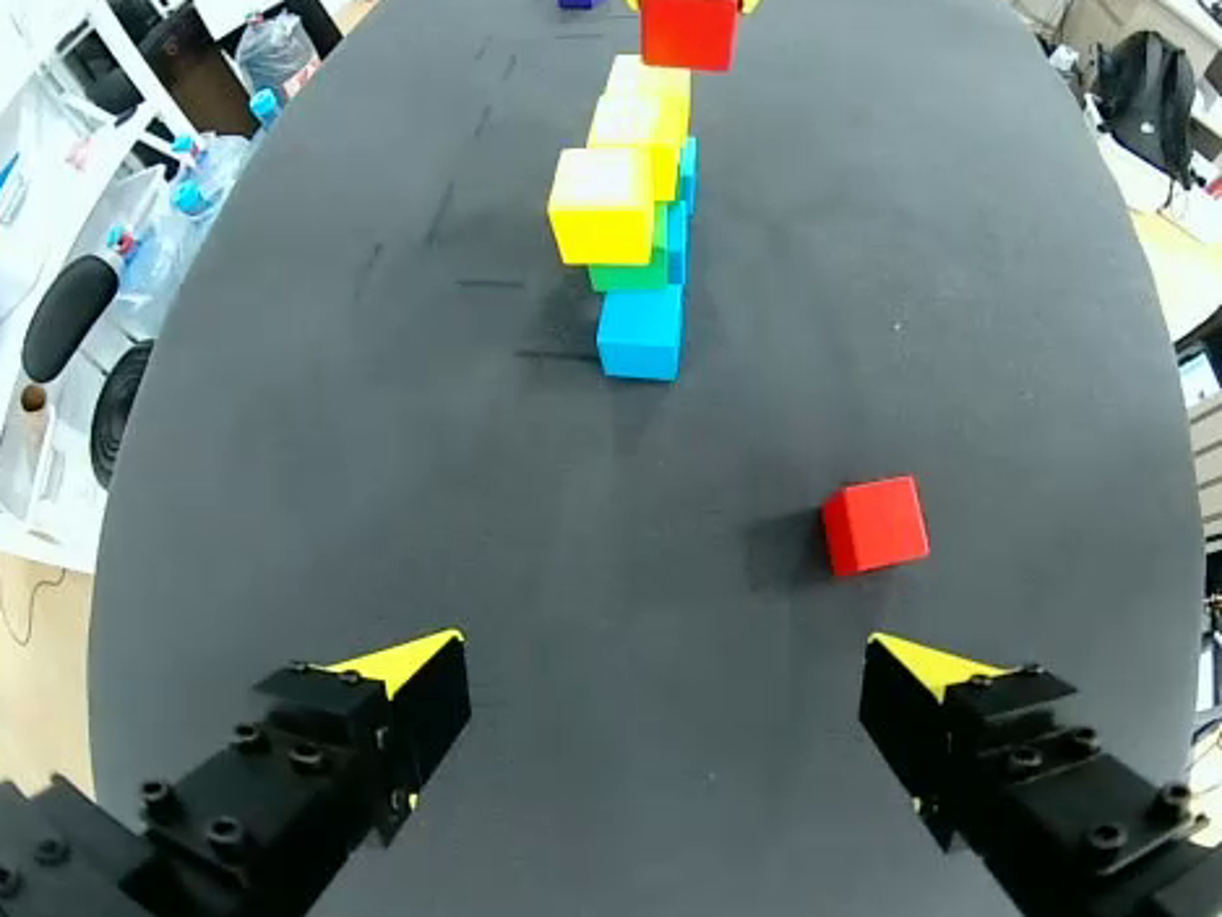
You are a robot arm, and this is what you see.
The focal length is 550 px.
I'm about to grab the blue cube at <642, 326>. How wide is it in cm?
I'd estimate 3.2 centimeters.
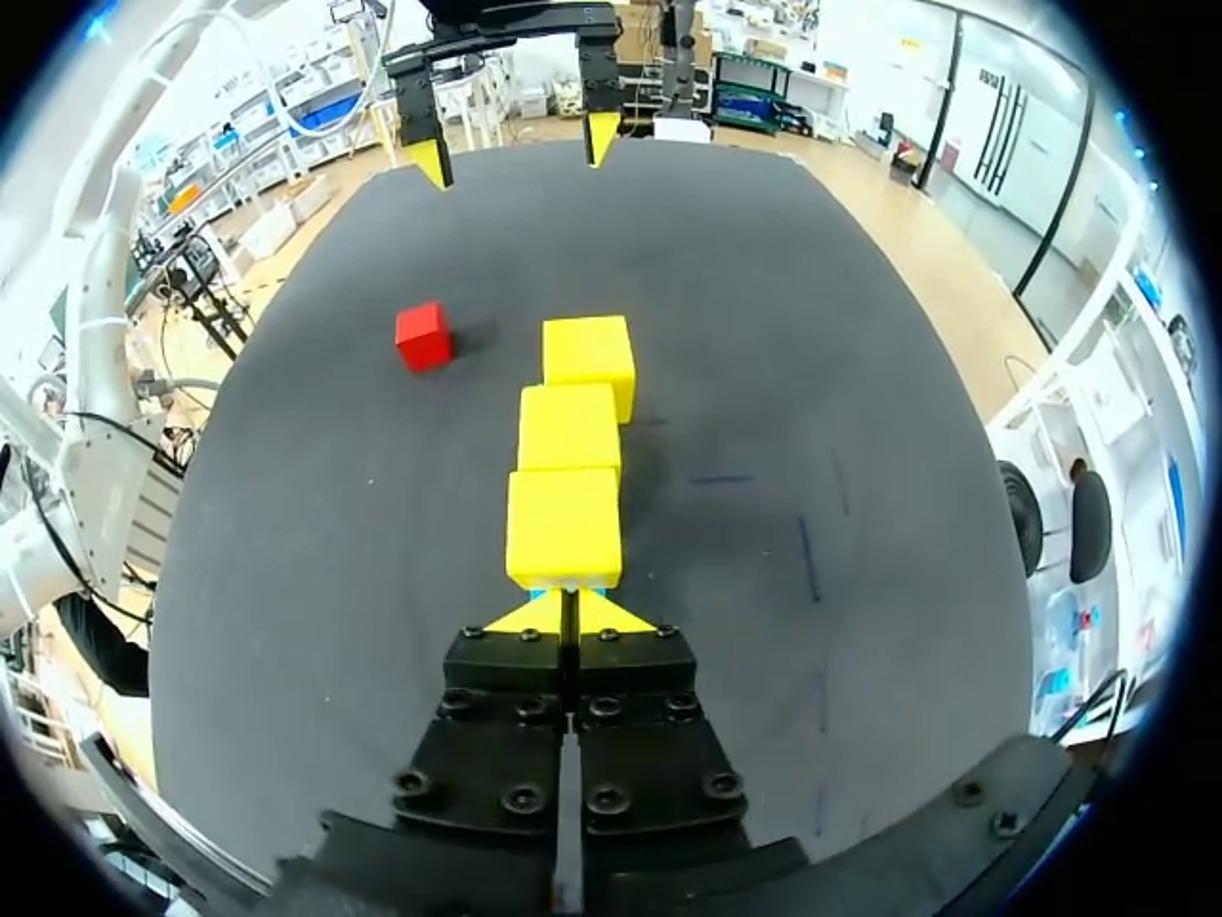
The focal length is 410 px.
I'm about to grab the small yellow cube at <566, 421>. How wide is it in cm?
I'd estimate 2.8 centimeters.
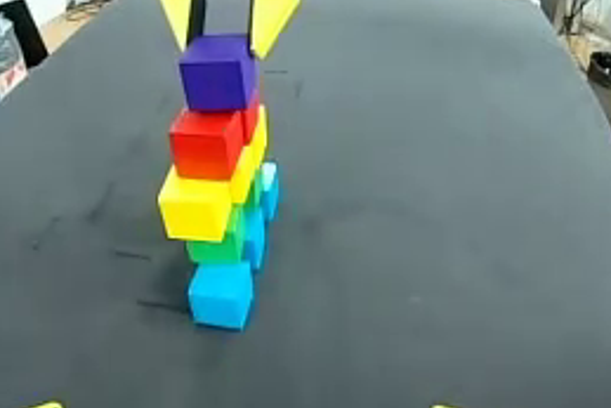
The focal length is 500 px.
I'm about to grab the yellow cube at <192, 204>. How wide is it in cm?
I'd estimate 3.7 centimeters.
